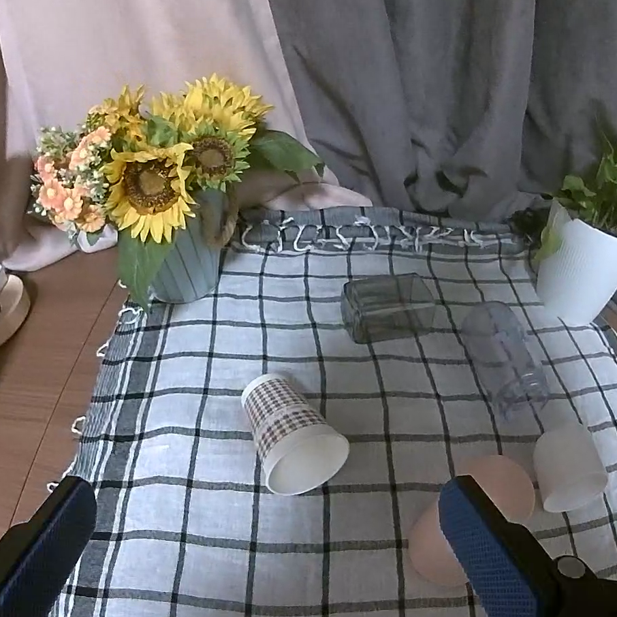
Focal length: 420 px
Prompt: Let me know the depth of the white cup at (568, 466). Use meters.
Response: Roughly 0.277 m.

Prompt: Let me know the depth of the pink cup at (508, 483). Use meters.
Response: Roughly 0.222 m.

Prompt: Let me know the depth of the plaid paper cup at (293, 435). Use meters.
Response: Roughly 0.310 m.

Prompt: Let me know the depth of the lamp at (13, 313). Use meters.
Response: Roughly 0.510 m.

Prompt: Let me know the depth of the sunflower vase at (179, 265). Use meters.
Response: Roughly 0.479 m.

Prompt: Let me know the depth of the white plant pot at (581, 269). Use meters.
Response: Roughly 0.408 m.

